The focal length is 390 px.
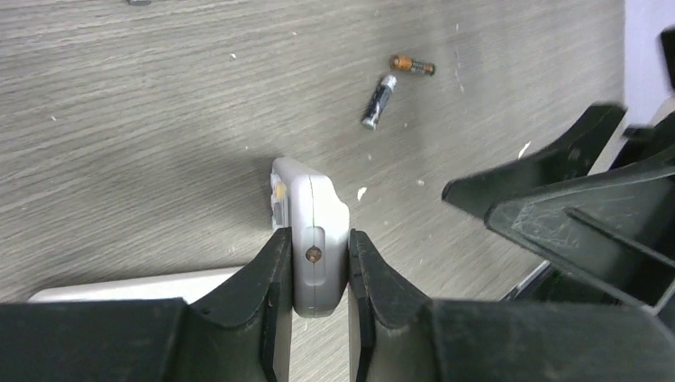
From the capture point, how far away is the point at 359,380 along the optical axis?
0.091m

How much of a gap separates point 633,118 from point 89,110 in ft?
2.311

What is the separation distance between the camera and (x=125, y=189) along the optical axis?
0.196m

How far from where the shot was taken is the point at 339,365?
30.1 centimetres

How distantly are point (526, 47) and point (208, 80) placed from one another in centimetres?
34.1

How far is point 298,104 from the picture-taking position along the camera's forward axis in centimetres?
25.2

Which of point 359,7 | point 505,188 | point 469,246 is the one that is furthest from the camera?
point 469,246

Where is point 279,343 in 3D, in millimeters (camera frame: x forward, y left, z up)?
(101, 15, -40)

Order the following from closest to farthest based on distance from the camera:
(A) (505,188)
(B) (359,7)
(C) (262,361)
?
(C) (262,361)
(A) (505,188)
(B) (359,7)

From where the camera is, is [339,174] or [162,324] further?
[339,174]

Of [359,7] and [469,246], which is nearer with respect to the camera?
[359,7]

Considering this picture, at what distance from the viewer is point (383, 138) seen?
0.301 metres

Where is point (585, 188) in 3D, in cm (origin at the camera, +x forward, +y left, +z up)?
(17.1, -10.7, 0.1)

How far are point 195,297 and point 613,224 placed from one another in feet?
0.674

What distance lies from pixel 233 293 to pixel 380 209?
231mm

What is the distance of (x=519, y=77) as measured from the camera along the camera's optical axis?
405mm

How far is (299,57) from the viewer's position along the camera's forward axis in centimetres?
24.8

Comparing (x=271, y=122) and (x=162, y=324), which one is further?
(x=271, y=122)

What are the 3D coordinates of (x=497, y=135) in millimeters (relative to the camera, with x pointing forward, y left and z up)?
(394, -159, 55)

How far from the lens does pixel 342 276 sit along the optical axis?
0.412 ft

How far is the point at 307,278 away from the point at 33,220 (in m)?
0.142

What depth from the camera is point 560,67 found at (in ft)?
1.495

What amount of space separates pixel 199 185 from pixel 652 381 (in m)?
0.215
